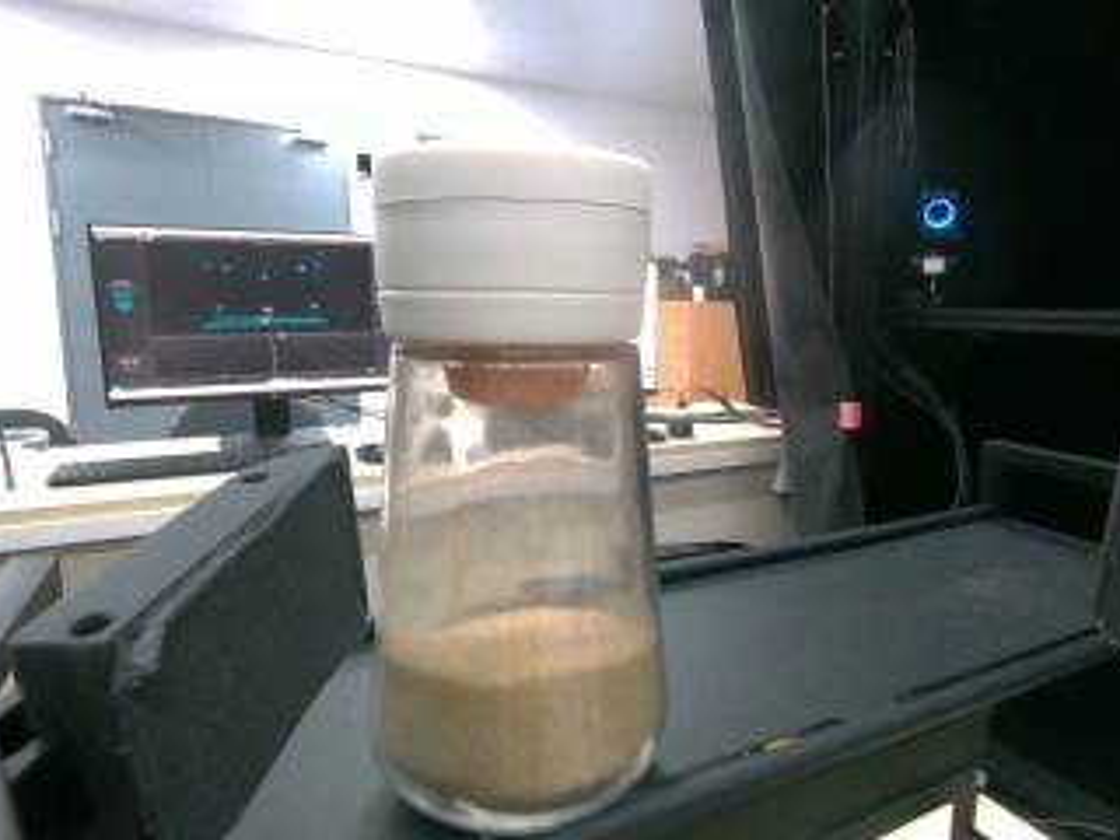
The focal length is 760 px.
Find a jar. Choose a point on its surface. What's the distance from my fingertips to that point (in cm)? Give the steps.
Where the fingertips would meet: at (715, 472), depth ≈ 11.4 cm
Jar: at (519, 694), depth ≈ 15.5 cm
Forward = object depth - fingertip depth = 15.5 - 11.4 = 4.1 cm
Right of the fingertips ≈ -3.6 cm
Down from the fingertips ≈ 4.8 cm
Straight-line distance = √(forward² + right² + down²) = √(4.1² + (-3.6)² + 4.8²) = 7.3 cm
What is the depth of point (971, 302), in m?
1.44
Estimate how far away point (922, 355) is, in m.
1.55
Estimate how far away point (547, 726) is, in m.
0.16
